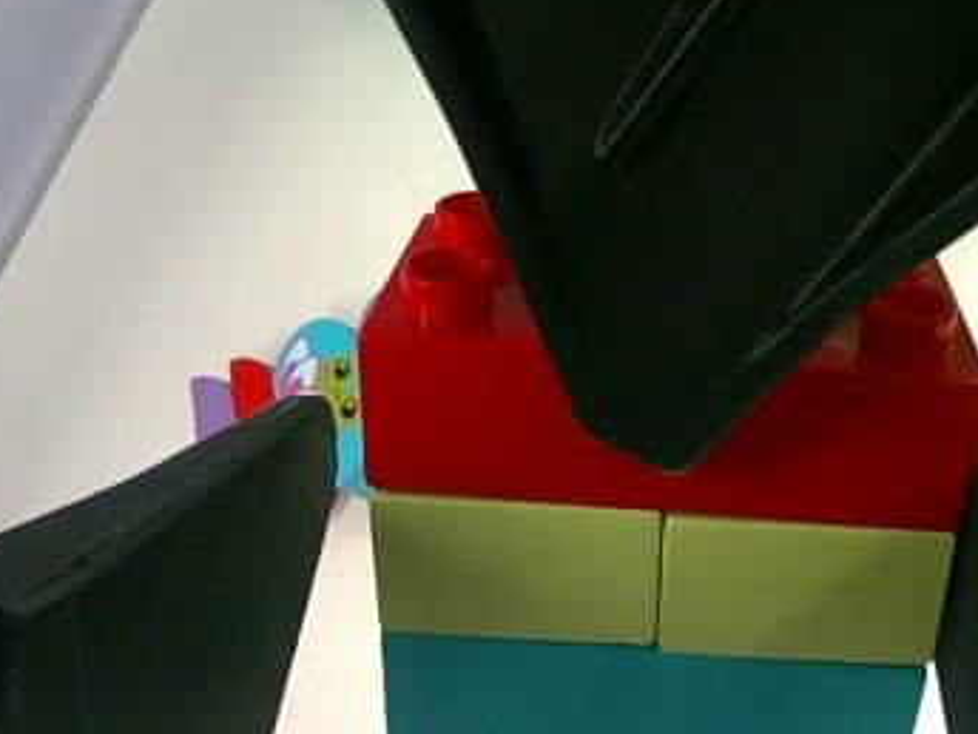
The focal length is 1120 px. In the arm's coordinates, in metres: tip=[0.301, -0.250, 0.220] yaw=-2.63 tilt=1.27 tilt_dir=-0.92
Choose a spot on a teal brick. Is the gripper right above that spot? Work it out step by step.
Teal brick: at (652, 706)
Where the gripper would land: (609, 425)
Gap right in the image ~ 0.009 m
Gap up in the image ~ -0.035 m
Image right, in the arm's axes = (cos(yaw), sin(yaw)) = (cos(-2.63), sin(-2.63)) = (-0.872, -0.490)
Image up, in the arm's axes = (-sin(yaw), cos(yaw)) = (0.490, -0.872)
Move = gap right * image right + gap up * image up = 0.009 * (-0.872, -0.490) + (-0.035) * (0.490, -0.872) = (-0.025, 0.026) m
Goal = tip + move = (0.301, -0.250) + (-0.025, 0.026) = (0.276, -0.224) m
Length of the move = sqrt((-0.025)**2 + 0.026**2) = 0.036 m
Lined up (within 0.02 m)? 0.036 >= 0.02, so no
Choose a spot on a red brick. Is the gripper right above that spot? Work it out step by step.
Red brick: at (663, 487)
Where the gripper would land: (609, 425)
Gap right in the image ~ 0.019 m
Gap up in the image ~ -0.014 m
Image right, in the arm's axes = (cos(yaw), sin(yaw)) = (cos(-2.63), sin(-2.63)) = (-0.872, -0.490)
Image up, in the arm's axes = (-sin(yaw), cos(yaw)) = (0.490, -0.872)
Move = gap right * image right + gap up * image up = 0.019 * (-0.872, -0.490) + (-0.014) * (0.490, -0.872) = (-0.023, 0.003) m
Goal = tip + move = (0.301, -0.250) + (-0.023, 0.003) = (0.278, -0.247) m
Length of the move = sqrt((-0.023)**2 + 0.003**2) = 0.023 m
Lined up (within 0.02 m)? 0.023 >= 0.02, so no
